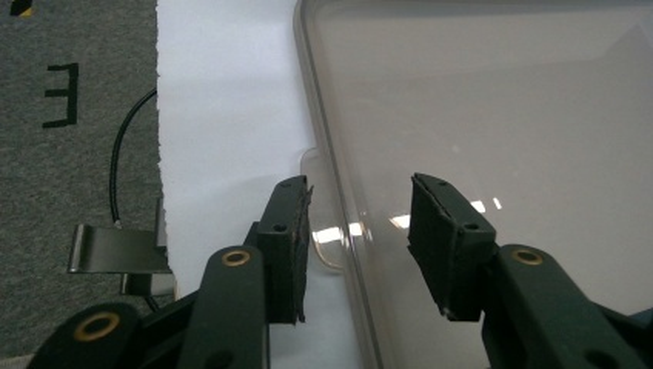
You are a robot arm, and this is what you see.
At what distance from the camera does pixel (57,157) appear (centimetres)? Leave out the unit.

76.6

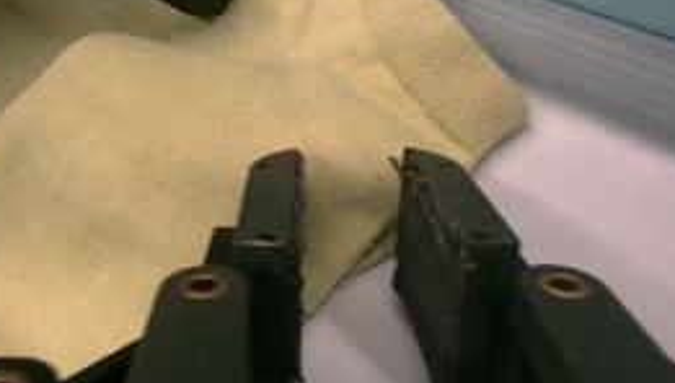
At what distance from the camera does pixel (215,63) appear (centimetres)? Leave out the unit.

11.6

